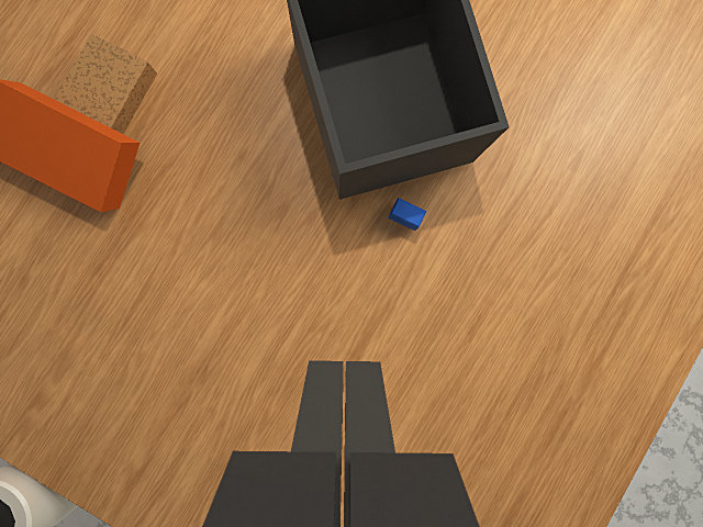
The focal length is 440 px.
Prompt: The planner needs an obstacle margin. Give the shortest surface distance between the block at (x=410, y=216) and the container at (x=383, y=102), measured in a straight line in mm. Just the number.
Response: 20

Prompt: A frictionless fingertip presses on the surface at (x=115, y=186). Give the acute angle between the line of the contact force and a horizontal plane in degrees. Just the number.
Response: 0

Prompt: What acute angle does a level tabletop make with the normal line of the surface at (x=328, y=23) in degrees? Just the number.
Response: 0

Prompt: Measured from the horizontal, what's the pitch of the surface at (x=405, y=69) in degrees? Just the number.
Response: 0

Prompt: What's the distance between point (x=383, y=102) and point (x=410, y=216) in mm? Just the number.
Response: 139

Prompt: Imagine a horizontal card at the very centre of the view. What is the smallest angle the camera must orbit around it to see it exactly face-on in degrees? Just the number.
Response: 4

